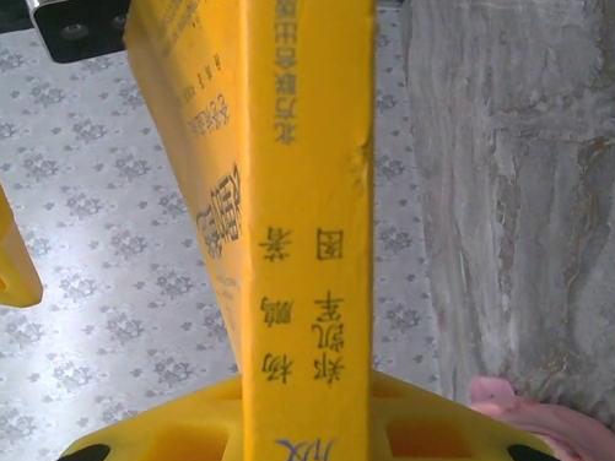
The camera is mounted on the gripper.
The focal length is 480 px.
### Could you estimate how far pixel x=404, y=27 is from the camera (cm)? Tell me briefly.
About 73 cm.

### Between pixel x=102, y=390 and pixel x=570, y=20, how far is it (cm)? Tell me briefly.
Estimated: 66 cm.

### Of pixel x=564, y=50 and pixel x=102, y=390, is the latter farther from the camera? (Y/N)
Y

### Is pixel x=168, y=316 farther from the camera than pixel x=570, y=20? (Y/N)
Y

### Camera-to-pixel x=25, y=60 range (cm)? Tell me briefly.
69 cm or so.

